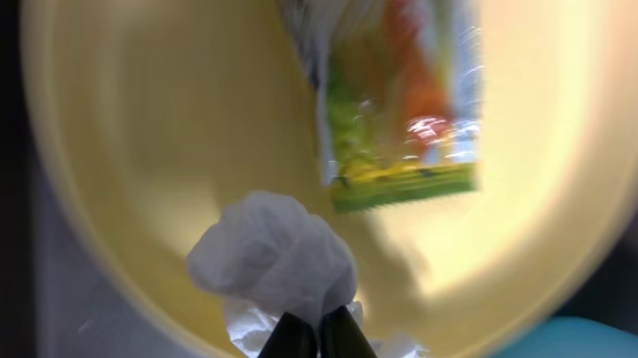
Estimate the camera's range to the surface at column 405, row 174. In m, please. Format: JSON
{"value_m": 0.120}
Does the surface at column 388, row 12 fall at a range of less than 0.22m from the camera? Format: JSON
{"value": true}
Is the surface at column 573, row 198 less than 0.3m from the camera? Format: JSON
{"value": true}
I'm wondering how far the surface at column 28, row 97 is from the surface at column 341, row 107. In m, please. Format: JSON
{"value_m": 0.084}
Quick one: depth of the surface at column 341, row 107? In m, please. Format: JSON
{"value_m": 0.104}
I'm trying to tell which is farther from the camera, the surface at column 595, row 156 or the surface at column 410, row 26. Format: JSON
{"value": "surface at column 595, row 156"}
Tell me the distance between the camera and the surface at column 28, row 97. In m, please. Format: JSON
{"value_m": 0.098}
